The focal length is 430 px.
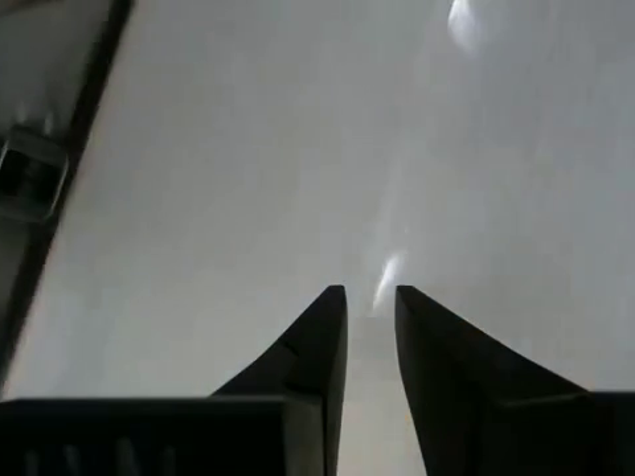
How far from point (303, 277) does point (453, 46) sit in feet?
0.534

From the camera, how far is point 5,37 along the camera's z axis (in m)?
0.349

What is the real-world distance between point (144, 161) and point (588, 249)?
279 mm

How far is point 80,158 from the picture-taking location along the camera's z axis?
0.318 meters

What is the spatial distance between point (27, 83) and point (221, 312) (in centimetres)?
24.0

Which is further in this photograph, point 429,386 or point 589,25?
point 589,25

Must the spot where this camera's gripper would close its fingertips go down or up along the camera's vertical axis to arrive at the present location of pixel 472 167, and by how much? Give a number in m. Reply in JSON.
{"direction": "up", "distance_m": 0.058}

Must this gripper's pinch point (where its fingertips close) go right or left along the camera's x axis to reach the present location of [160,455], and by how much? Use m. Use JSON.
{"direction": "left", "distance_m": 0.029}

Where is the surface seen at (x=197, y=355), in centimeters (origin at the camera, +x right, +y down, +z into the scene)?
(-7.4, 7.3, 27.4)

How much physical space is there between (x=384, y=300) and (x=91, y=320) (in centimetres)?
19.9

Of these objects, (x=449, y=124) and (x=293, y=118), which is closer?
(x=449, y=124)

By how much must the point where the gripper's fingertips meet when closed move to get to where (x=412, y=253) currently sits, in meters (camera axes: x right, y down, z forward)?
(0.038, -0.009, 0.135)

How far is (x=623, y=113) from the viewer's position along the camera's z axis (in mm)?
220

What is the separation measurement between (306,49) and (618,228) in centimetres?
21.0

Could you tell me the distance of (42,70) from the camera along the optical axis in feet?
1.102

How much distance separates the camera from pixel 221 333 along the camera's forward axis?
0.889 feet

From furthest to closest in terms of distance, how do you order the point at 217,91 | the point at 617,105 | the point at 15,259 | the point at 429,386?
the point at 15,259 → the point at 217,91 → the point at 617,105 → the point at 429,386

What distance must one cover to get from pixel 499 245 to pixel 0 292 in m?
0.344

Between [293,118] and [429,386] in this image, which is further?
[293,118]

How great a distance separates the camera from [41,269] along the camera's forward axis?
0.316 metres

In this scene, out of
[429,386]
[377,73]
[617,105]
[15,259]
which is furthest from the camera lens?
[15,259]

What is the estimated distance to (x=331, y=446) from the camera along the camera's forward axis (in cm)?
7.2

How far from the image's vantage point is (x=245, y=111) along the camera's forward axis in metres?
0.284

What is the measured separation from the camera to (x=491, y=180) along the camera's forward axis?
236 mm

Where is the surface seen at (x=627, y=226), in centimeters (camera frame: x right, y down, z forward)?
(16.0, -0.6, 21.4)

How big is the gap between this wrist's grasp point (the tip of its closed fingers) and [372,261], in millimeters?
142

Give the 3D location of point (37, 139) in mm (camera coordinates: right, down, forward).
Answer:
(-190, -67, 301)
